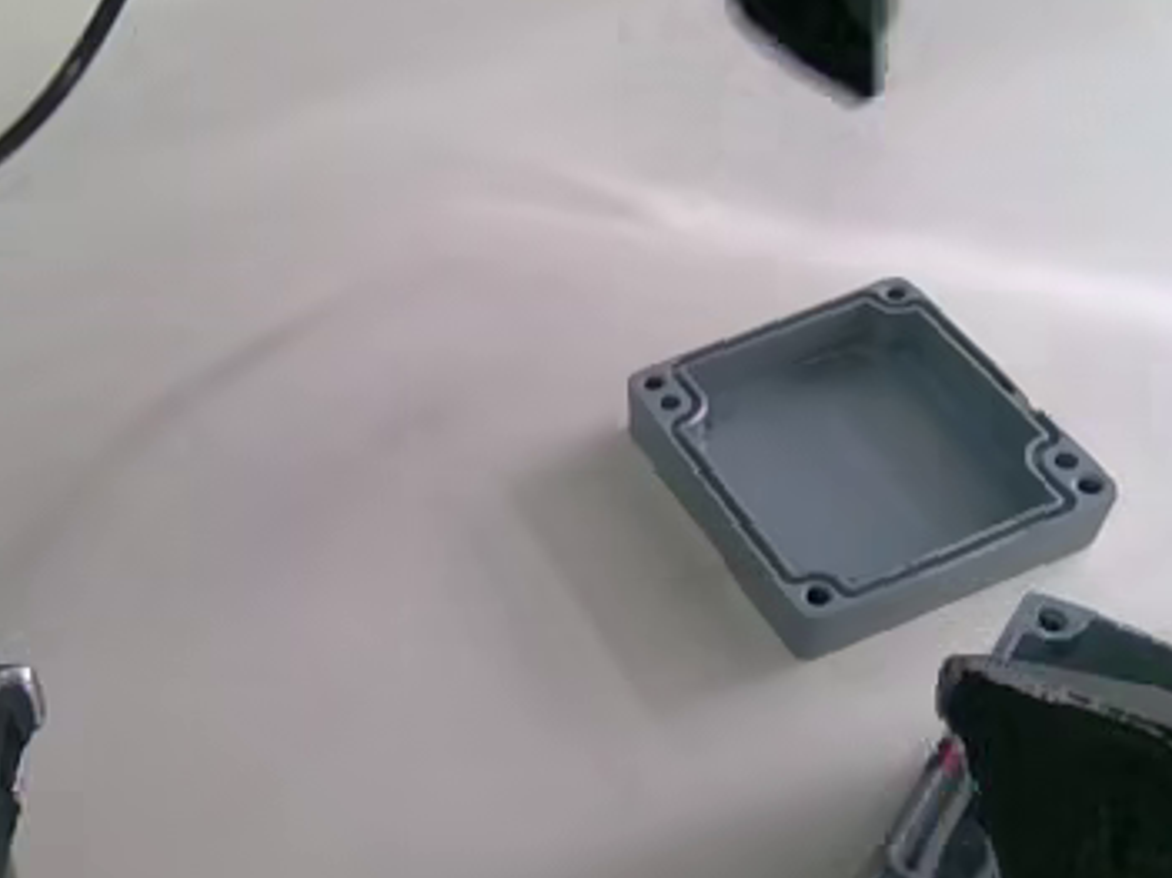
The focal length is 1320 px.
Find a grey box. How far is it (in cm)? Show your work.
Position in the image: (866, 472)
Endpoints: (702, 526), (1020, 394)
Size in pixels = √((1020 - 702)² + (526 - 394)²) = 344 px
Actual size ≈ 7.1 cm
Distance = focal length × actual size / size in pixels = 1320 × 7.1 / 344 = 27.2 cm
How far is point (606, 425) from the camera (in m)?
0.298
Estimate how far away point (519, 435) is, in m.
0.300
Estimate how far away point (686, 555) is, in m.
0.272
